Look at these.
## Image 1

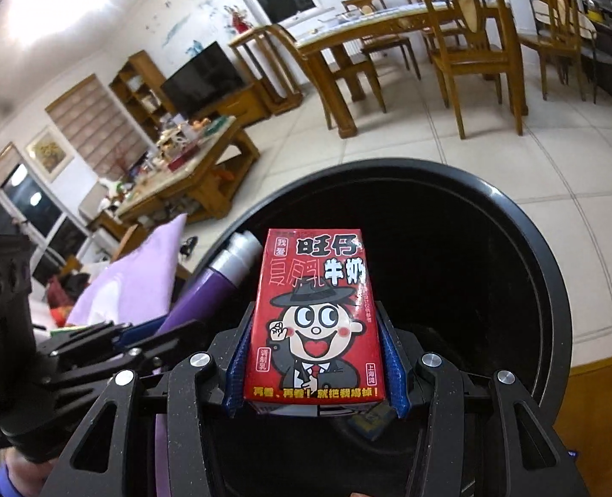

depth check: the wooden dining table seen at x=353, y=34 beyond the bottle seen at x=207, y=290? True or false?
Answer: true
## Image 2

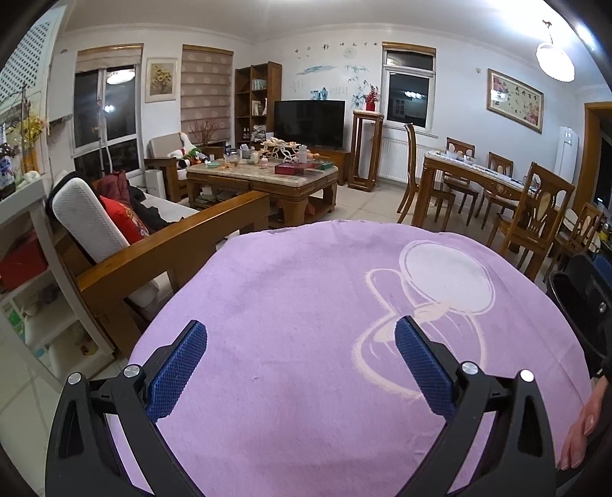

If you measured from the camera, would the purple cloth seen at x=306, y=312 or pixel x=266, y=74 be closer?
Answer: the purple cloth seen at x=306, y=312
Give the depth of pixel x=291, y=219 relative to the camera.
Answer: ~1.75 metres
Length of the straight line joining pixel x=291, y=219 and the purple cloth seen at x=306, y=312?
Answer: ~1.55 metres
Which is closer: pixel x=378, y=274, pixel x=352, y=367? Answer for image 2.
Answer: pixel x=352, y=367
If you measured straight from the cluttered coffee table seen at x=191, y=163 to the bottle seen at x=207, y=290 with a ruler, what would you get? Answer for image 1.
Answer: ~1.68 metres
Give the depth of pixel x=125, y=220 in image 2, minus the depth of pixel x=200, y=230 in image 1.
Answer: -1.14 metres
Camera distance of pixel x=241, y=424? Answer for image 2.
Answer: ~0.13 metres
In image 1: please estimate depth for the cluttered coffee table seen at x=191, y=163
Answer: ~1.60 metres
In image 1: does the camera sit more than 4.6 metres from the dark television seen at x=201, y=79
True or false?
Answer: false
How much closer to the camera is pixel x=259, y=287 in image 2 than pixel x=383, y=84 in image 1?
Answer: 1.88 metres
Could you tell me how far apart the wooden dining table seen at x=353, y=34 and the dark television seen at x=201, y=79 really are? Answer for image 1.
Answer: ~2.44 metres
